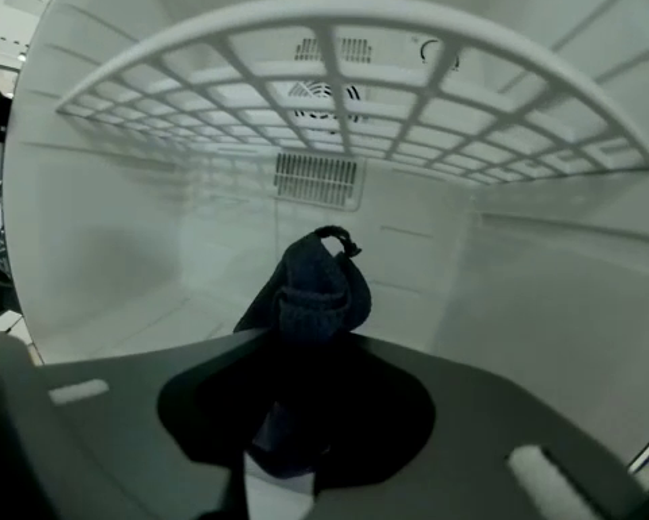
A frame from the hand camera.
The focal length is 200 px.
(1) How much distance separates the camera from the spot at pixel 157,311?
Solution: about 19.4 centimetres
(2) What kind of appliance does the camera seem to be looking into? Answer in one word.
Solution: Fridge
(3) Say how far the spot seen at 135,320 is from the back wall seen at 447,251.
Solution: about 34.1 centimetres
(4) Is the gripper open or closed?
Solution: Closed on something dark
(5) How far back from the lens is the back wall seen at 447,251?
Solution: about 20.0 centimetres
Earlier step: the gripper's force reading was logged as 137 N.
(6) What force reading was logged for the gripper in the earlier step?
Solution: 137 N
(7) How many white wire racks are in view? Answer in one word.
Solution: One
